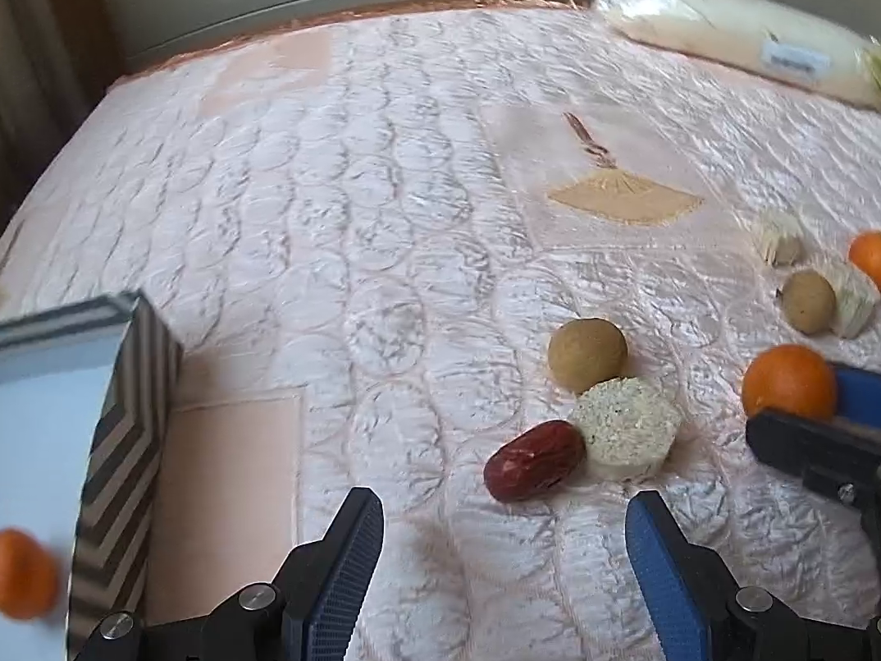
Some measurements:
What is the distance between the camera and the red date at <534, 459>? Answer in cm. 13.2 cm
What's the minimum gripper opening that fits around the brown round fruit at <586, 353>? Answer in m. 0.027 m
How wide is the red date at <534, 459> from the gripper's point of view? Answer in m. 0.018 m
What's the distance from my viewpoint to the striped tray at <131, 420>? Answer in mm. 128 mm
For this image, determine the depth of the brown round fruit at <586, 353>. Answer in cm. 15.0 cm
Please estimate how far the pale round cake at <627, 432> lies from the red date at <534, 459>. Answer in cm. 2.8 cm
